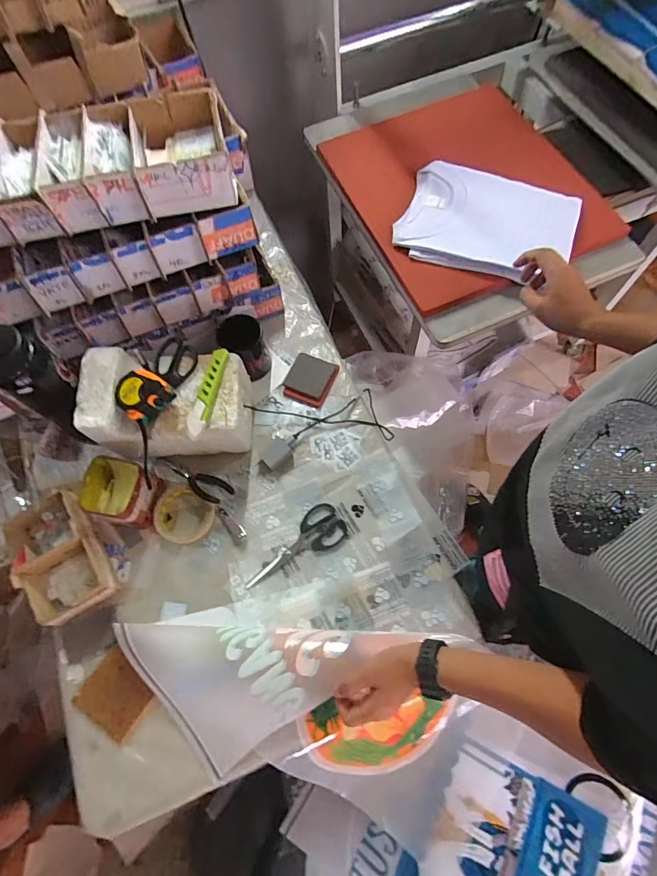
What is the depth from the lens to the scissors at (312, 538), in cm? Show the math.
Opposite edges: (247, 590), (335, 508)
Actual size across the view: about 19.3 cm
Size in the image = sqrt((335 - 247)^2 + (590 - 508)^2) = 120 px
Focal length: about 420 px
Depth = focal length * actual size / size in the image = 420 * 19.3 / 120 = 67.5 cm
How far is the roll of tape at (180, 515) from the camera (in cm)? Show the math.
Opposite edges: (157, 500), (207, 536)
Actual size across the view: about 10.0 cm
Size in the image = sqrt((207 - 157)^2 + (536 - 500)^2) = 62 px
Depth = focal length * actual size / size in the image = 420 * 10.0 / 62 = 67.7 cm
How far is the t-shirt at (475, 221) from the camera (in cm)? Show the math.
Opposite edges: (401, 215), (571, 257)
Actual size across the view: about 30.5 cm
Size in the image = sqrt((571 - 401)^2 + (257 - 215)^2) = 175 px
Depth = focal length * actual size / size in the image = 420 * 30.5 / 175 = 73.2 cm
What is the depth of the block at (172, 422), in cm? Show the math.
Opposite edges: (75, 405), (252, 415)
Actual size across the view: about 29.2 cm
Size in the image = sqrt((252 - 75)^2 + (415 - 405)^2) = 177 px
Depth = focal length * actual size / size in the image = 420 * 29.2 / 177 = 69.3 cm
